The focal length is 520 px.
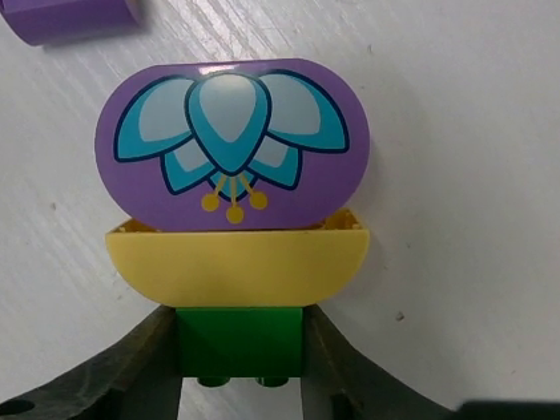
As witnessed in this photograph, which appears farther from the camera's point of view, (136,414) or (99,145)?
(99,145)

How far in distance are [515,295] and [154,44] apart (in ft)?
0.417

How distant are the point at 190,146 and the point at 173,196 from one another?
0.040 ft

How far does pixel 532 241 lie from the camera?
15.3cm

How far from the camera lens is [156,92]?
0.118m

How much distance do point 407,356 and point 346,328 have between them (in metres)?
0.021

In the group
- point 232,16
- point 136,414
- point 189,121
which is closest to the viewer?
point 136,414

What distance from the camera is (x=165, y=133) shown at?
11.7 cm

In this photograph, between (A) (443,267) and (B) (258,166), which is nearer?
(B) (258,166)

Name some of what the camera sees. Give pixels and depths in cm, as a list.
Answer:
- green brick (234, 339): 13.2 cm
- blue lotus (233, 150): 11.7 cm
- yellow half-round brick (238, 265): 12.4 cm

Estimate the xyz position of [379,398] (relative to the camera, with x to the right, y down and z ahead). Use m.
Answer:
(0.015, 0.029, 0.079)

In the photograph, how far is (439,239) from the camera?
15.4 cm

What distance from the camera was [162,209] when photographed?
0.121 meters

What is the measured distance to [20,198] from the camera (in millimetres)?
154

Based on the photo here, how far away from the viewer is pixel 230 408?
0.165m

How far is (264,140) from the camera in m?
0.117

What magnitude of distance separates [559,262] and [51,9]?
0.154 m

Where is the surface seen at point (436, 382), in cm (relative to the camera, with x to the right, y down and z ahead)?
(4.9, 5.4, 16.1)
